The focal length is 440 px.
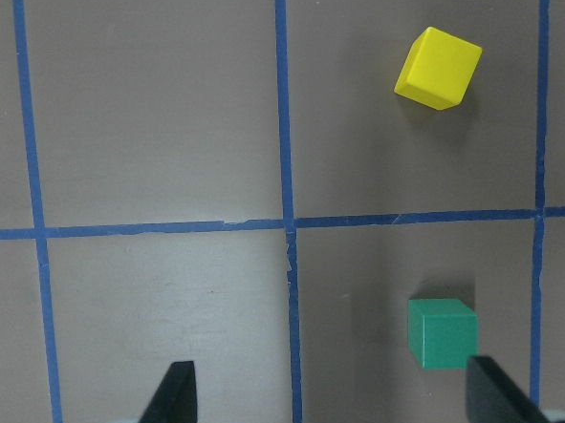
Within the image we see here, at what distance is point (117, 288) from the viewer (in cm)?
43.8

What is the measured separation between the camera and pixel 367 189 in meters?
0.42

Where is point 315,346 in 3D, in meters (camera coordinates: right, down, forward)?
(0.033, 0.134, 0.441)

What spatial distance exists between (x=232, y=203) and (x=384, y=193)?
146 millimetres

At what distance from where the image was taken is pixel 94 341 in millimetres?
444

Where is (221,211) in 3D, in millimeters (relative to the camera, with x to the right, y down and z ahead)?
(-59, 0, 427)

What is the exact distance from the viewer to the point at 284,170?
1.384 ft

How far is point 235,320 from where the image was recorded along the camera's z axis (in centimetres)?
43.9

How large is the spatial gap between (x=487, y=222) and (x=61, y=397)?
457 mm

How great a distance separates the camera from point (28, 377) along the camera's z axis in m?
0.45

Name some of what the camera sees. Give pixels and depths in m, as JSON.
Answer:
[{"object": "green cube", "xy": [442, 332], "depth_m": 0.386}, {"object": "yellow cube", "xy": [438, 67], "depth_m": 0.358}]

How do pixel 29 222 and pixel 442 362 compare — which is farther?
pixel 29 222

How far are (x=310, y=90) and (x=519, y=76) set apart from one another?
0.648 feet

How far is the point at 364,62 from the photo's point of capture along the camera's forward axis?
40.9cm

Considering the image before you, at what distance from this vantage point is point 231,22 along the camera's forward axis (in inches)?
16.01

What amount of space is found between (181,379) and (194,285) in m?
0.31

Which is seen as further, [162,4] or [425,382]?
[425,382]
